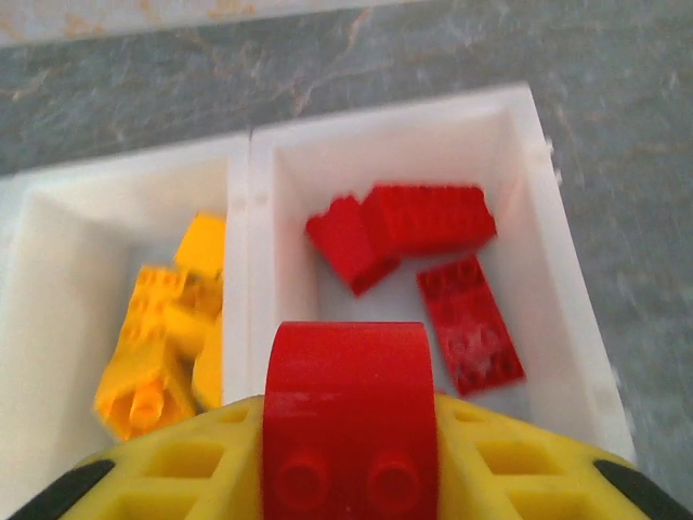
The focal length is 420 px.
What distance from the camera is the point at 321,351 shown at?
0.082 m

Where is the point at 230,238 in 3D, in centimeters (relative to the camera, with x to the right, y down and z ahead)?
(-4.9, -0.7, 17.2)

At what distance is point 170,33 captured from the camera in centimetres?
33.8

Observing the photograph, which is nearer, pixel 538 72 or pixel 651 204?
pixel 651 204

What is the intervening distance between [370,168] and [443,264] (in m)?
0.060

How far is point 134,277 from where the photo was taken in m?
0.260

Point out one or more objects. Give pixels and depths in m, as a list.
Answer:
- red brick (349, 379): 0.078 m

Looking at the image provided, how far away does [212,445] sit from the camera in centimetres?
7.0

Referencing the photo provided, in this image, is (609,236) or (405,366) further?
(609,236)

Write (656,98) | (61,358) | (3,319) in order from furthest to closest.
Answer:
(656,98)
(61,358)
(3,319)

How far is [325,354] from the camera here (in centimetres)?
8.2

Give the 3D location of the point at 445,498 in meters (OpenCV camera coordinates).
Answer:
(0.016, 0.042, 0.073)

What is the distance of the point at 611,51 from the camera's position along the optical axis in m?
0.264

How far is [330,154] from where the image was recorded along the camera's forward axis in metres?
0.190

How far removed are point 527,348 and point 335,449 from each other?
0.467ft

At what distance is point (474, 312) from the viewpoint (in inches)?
7.89

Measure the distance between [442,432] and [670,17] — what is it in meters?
0.321

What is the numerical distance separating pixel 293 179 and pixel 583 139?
172 millimetres
